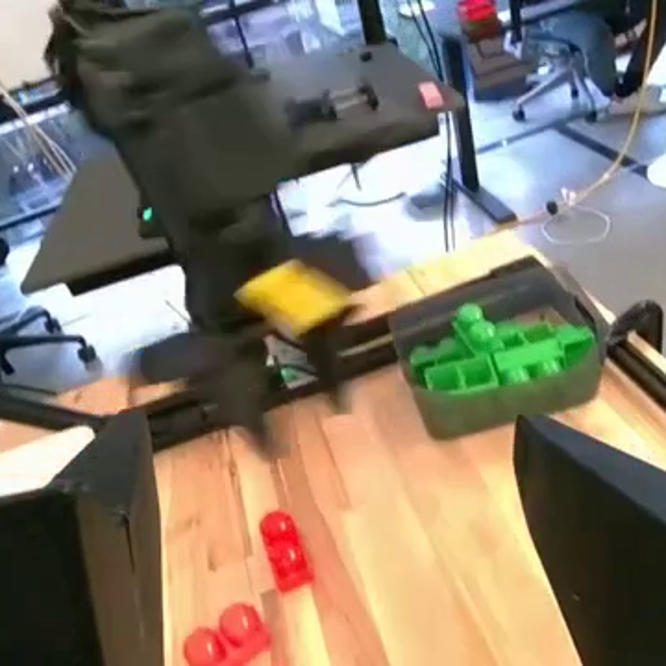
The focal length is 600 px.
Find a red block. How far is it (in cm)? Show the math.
Location: (276, 528)
Opposite edges: (273, 514), (297, 587)
Apparent span = sqrt((297 - 273)^2 + (587 - 514)^2) = 77 px
True span: about 6.7 cm
Distance from the camera = focal length * true span / apparent span = 600 * 6.7 / 77 = 52.2 cm
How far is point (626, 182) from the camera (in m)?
2.522
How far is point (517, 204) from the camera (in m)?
2.603
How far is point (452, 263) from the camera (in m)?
0.849
